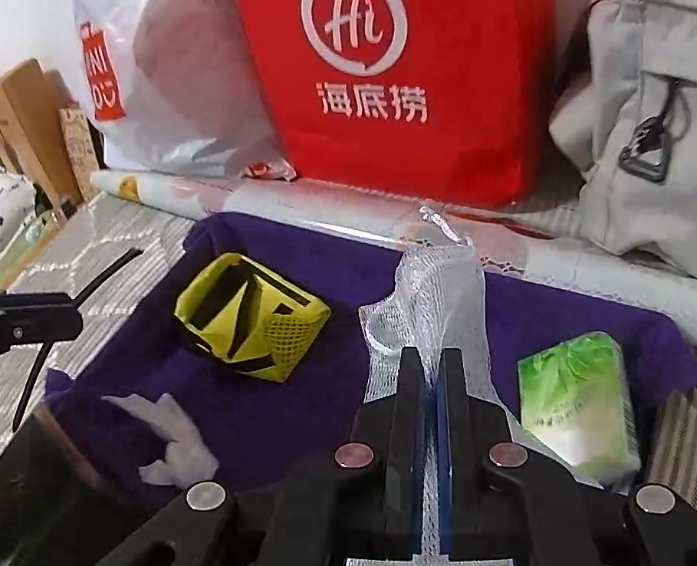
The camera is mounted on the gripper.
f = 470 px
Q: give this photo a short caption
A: gripper over a purple cloth with assorted items
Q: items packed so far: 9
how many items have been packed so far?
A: 9 items have been packed so far.
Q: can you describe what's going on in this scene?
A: a black gripper is reaching over a purple cloth, with a white mesh bag at its fingers. a yellow and black pouch, a crumpled white piece and a green and white packet are lying on the cloth. behind them are a white plastic bag, a big red bag and a light grey bag with a clip.
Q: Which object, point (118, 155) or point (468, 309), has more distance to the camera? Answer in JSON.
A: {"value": "point (118, 155)"}
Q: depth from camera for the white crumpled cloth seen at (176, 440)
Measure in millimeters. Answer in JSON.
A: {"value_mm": 252}
